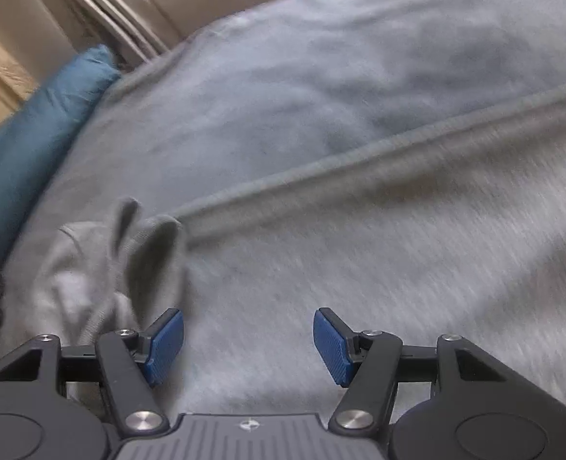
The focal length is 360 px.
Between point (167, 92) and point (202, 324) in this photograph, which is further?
point (167, 92)

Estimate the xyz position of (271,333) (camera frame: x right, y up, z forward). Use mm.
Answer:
(-7, -64, 217)

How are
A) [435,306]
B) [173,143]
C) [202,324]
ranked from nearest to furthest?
[435,306]
[202,324]
[173,143]

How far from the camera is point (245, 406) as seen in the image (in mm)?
196

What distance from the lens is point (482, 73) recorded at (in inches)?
10.48

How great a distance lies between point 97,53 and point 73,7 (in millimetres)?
475

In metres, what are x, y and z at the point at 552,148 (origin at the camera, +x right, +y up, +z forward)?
(0.186, 0.055, 0.193)

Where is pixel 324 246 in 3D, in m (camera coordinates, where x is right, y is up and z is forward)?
(0.026, -0.010, 0.230)

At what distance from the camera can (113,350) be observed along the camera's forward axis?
0.082 metres

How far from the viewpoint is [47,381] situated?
0.063 metres

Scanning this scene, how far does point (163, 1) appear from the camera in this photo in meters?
1.273

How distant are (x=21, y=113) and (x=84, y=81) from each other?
0.196m

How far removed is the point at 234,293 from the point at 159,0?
1.542m

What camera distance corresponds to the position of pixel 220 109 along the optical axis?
443 mm

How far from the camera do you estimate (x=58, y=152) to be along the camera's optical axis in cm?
70.2

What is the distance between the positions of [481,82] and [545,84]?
0.196ft

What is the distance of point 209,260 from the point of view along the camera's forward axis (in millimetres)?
260

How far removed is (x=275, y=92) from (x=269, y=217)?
210 millimetres

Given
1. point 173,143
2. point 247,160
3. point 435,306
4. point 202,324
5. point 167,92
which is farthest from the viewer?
point 167,92

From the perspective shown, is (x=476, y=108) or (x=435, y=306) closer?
(x=435, y=306)

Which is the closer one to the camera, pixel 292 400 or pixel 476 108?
pixel 292 400

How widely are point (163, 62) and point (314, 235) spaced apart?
69.0 centimetres

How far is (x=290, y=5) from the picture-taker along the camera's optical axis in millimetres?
578
